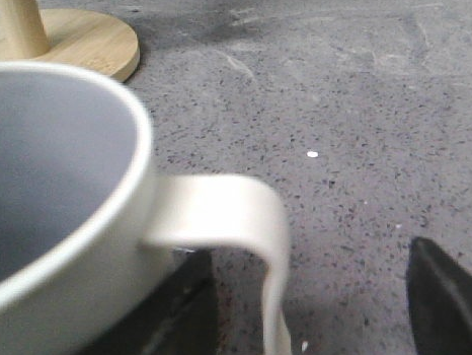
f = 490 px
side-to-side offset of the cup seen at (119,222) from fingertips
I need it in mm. Left: 30 millimeters
